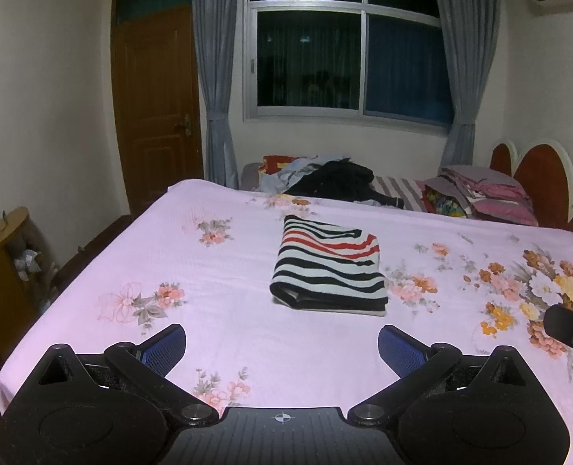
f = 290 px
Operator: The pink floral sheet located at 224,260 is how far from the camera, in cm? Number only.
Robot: 63.7
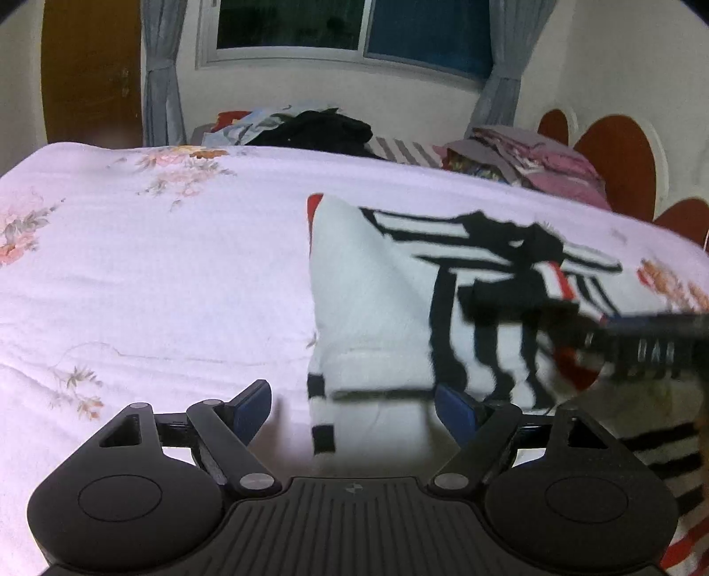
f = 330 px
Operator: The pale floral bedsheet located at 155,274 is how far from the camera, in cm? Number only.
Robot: 22.8
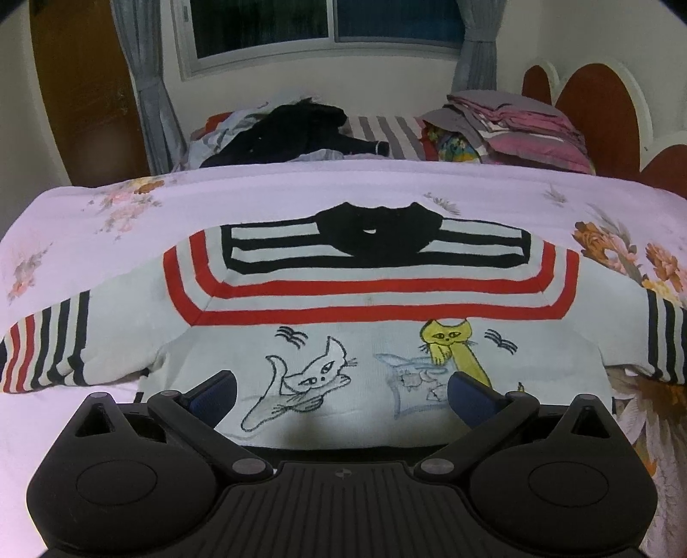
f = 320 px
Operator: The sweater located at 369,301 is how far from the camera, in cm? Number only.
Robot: 31.3
